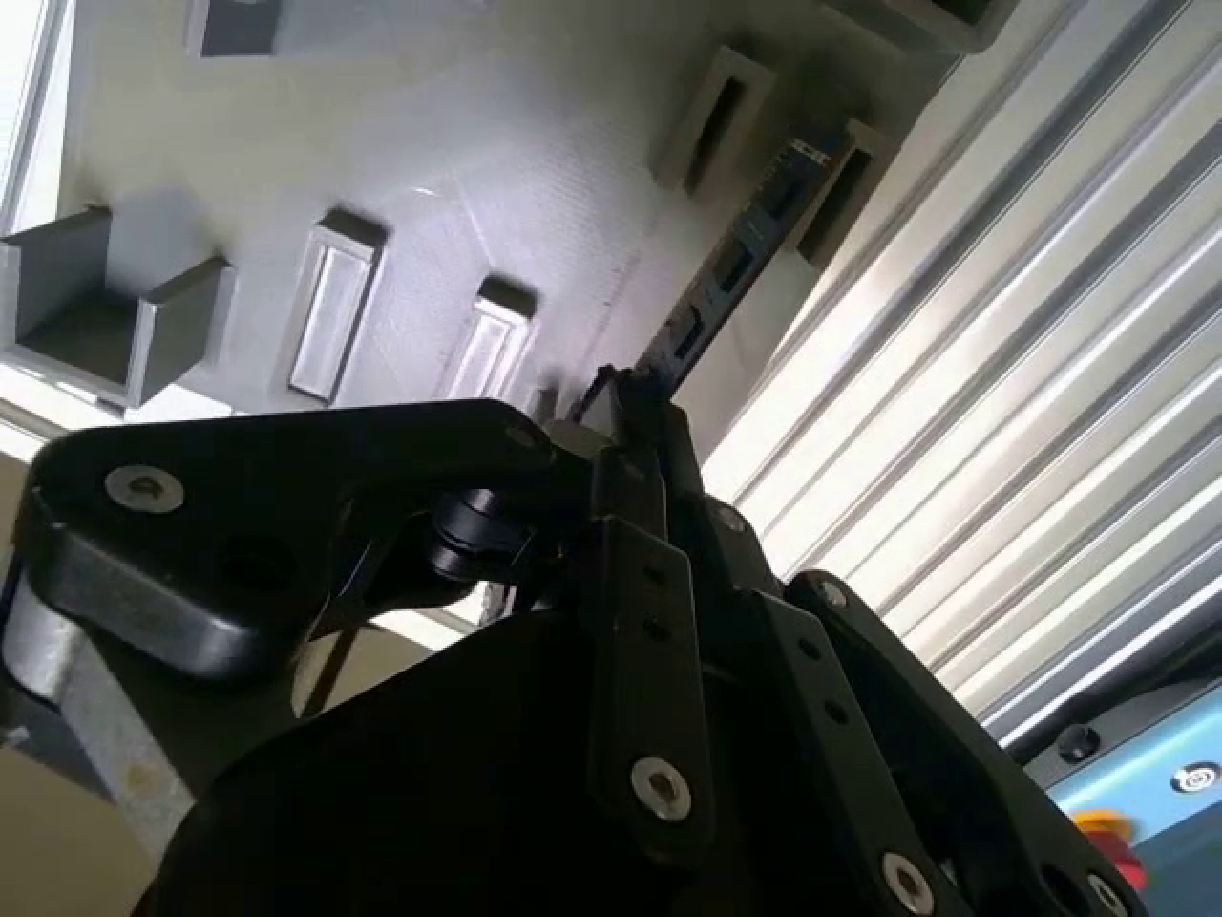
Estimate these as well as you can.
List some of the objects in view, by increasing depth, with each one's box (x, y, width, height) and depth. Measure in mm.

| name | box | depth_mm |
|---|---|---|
| gray rectangular block | [653, 46, 122, 147] | 192 |
| gray rectangular block | [0, 208, 111, 138] | 194 |
| gray rectangular block | [785, 118, 109, 153] | 196 |
| gray rectangular block | [128, 258, 107, 147] | 202 |
| gray rectangular block | [288, 212, 98, 191] | 214 |
| gray rectangular block | [441, 279, 94, 120] | 226 |
| red emergency stop button | [1073, 812, 75, 80] | 289 |

